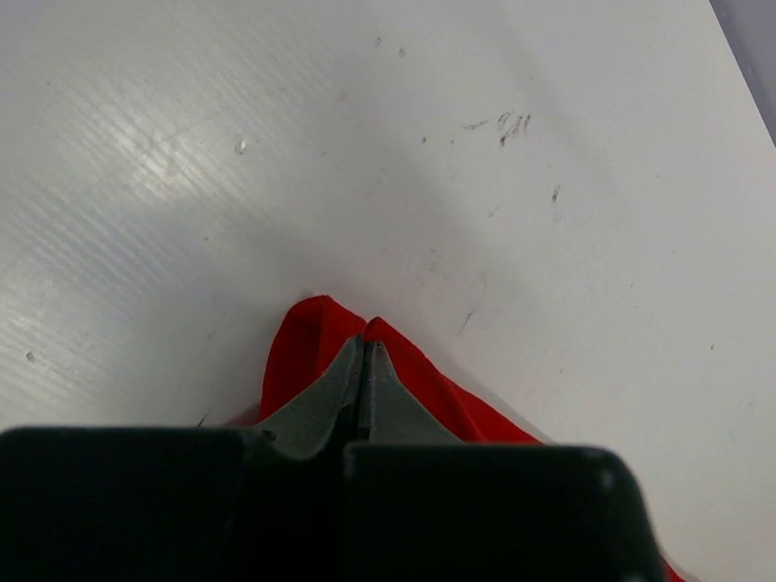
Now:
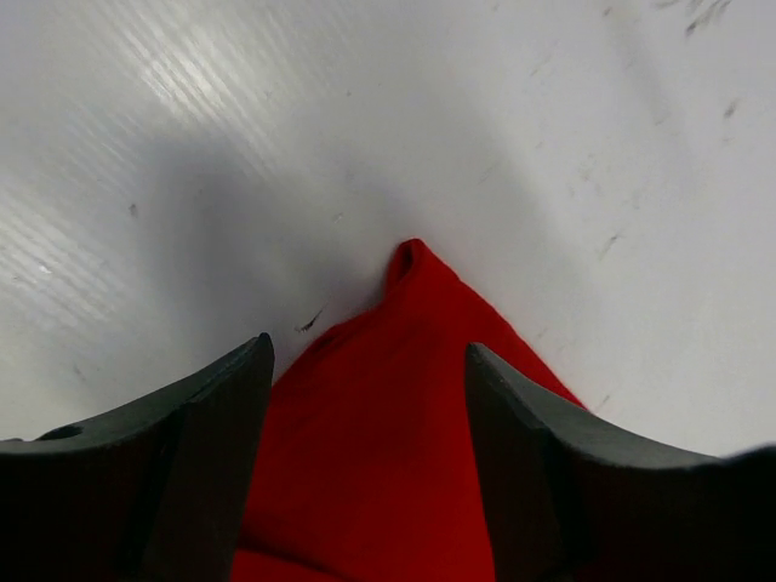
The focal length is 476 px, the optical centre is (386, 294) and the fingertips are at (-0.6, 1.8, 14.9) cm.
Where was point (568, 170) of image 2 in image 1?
[414, 265]
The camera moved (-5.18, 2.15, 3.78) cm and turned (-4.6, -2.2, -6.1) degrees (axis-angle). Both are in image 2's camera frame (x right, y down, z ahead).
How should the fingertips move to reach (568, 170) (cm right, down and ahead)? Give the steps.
In image 1: (414, 265)
Lens distortion: small
Without the rotation = (414, 265) rotated by (4.6, 2.2, 6.1) degrees = (438, 230)
Parallax in x = 438 − 568 = -130 px
Pixels from centre = 438 − 386 = 52 px
Depth = (focal length × move right − pixels from centre × move ahead) / parallax = (476 × (-5.18) − 52 × 3.78) / (-130) = (-2465.68 − 196.56) / (-130) = -2662.24 / (-130) = 20.5 cm
Right of the camera = (x − centre x) × depth / focal length = (568 − 386) × 20.5 / 476 = 7.8 cm
Down from the camera = (y − centre y) × depth / focal length = (170 − 294) × 20.5 / 476 = -5.3 cm
Offset = (right, down, depth) − fingertips = (7.8, -5.3, 20.5) − (-0.6, 1.8, 14.9) = (8.4, -7.1, 5.6) cm
Between the fingers? no
